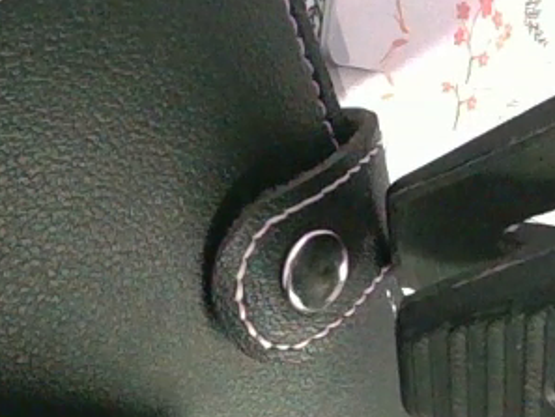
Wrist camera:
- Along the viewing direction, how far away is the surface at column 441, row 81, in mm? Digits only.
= 145
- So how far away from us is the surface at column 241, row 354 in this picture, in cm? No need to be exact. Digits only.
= 10
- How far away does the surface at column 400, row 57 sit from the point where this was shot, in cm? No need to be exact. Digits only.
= 13
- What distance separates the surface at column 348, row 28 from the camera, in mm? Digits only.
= 125
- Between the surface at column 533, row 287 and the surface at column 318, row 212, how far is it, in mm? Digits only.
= 25
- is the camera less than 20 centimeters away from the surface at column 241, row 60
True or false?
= true
